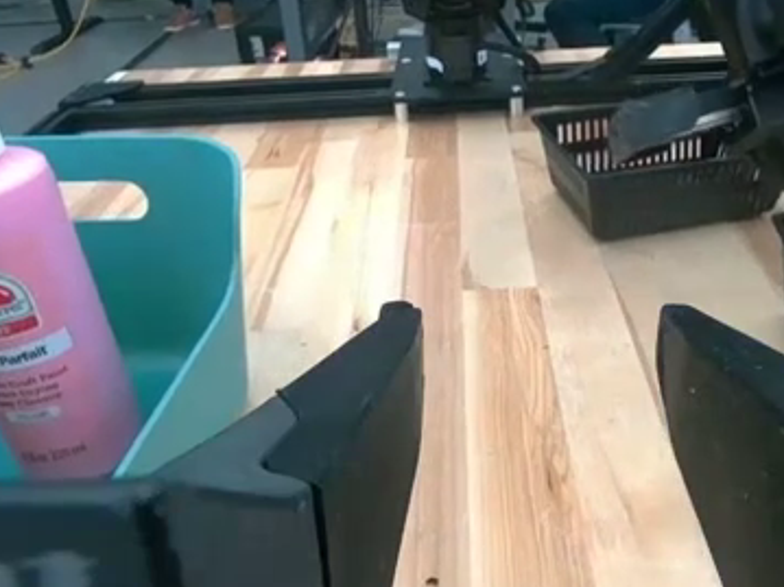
1. Right or left: which way to slide the gripper toward the teal basket located at column 199, row 252?
Left.
2. At what distance from the camera does the teal basket located at column 199, row 252 appear?
13.2 in.
